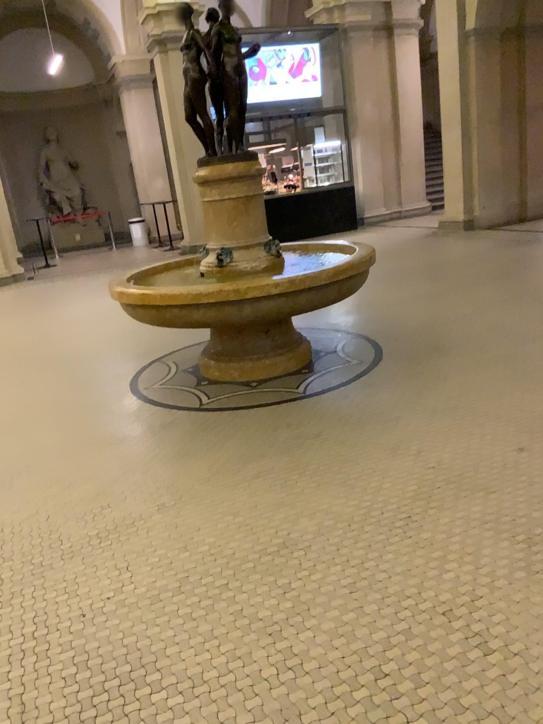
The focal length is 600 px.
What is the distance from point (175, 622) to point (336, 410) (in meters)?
1.83

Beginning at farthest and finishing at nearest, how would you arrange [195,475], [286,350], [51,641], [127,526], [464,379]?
[286,350] → [464,379] → [195,475] → [127,526] → [51,641]

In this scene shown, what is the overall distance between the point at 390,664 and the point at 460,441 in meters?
1.47

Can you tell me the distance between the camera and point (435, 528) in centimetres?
233

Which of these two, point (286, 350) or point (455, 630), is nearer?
point (455, 630)

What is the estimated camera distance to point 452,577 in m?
2.06

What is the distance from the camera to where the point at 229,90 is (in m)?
4.21

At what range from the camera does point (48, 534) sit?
265cm

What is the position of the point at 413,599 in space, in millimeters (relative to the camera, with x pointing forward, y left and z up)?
(1974, -468, -806)

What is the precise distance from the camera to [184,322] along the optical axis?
379 centimetres

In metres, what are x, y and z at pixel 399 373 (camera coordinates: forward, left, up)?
(4.06, -0.87, -0.13)

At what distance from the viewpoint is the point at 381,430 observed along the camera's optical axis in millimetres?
3248

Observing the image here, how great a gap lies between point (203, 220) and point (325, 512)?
2.56 m

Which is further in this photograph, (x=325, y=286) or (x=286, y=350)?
(x=286, y=350)

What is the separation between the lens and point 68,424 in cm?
393

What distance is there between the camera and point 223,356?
4.41 metres

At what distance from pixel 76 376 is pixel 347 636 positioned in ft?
11.8

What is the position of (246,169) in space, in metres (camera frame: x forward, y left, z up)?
(4.21, 0.17, 1.29)

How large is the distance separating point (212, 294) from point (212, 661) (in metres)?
2.32

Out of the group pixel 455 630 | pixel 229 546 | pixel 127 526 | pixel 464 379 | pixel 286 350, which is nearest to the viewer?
pixel 455 630

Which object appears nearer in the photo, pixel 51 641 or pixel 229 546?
pixel 51 641

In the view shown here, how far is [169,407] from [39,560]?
5.25ft

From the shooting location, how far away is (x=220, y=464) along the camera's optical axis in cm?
312
